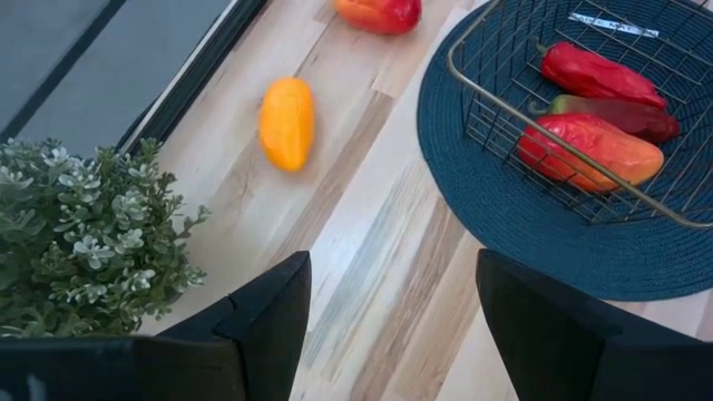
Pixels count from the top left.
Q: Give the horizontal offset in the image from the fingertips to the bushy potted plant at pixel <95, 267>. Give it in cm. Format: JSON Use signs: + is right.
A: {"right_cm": -16.9}
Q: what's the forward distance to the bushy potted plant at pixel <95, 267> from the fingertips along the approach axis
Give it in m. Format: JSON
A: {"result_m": 0.090}
